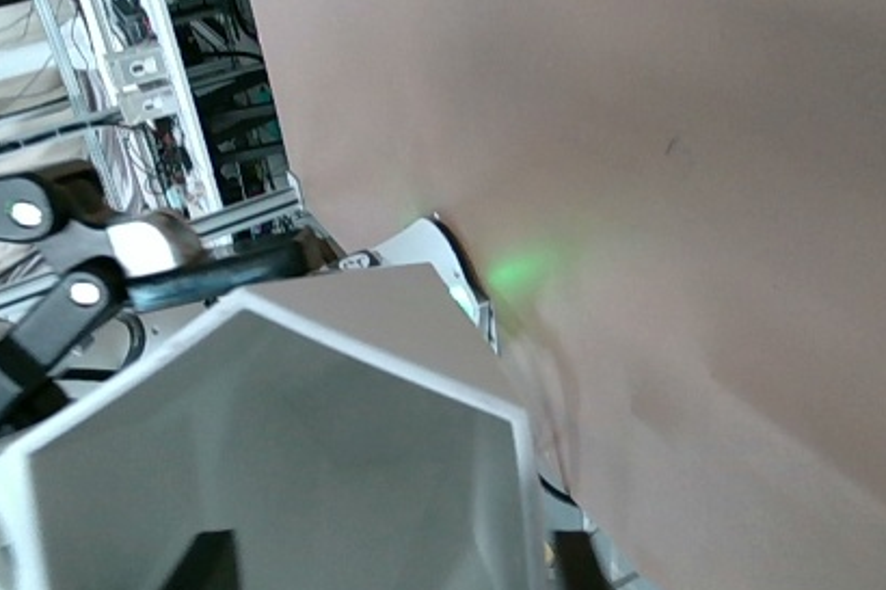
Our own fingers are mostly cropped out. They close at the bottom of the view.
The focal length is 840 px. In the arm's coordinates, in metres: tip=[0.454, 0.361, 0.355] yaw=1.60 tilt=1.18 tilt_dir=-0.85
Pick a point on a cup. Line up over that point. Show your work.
Cup: at (336, 498)
Where the gripper would land: (491, 516)
Gap right in the picture: about -0.024 m
Gap up in the picture: about -0.009 m (as if seen from straight overhead; perspective puts the point's pixel above the landing spot)
Picture right, in the arm's axes = (cos(yaw), sin(yaw)) = (cos(1.60), sin(1.60)) = (-0.029, 1.000)
Picture up, in the arm's axes = (-sin(yaw), cos(yaw)) = (-1.000, -0.029)
Move = gap right * picture right + gap up * picture up = -0.024 * (-0.029, 1.000) + (-0.009) * (-1.000, -0.029) = (0.010, -0.024) m
New position = tip + move = (0.454, 0.361) + (0.010, -0.024) = (0.464, 0.337) m
Length of the move = sqrt(0.010^2 + (-0.024)^2) = 0.026 m
Lined up to begin with (within 0.02 m)? 0.026 >= 0.02, so no
